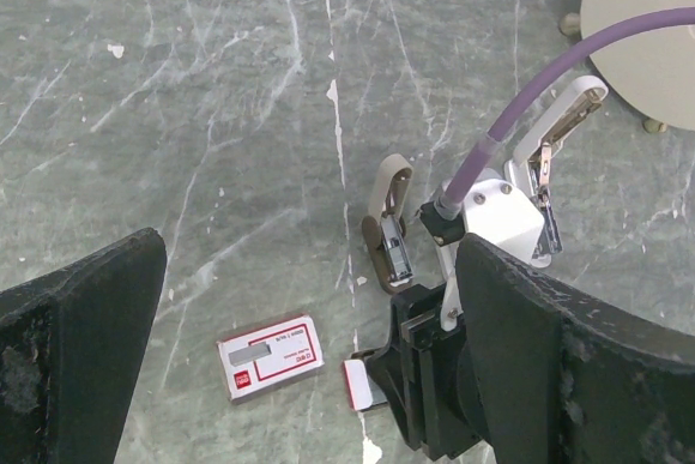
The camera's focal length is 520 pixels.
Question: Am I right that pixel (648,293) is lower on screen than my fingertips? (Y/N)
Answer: Y.

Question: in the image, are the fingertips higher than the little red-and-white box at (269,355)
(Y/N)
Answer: Y.

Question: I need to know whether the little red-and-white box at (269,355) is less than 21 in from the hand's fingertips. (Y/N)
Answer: Y.

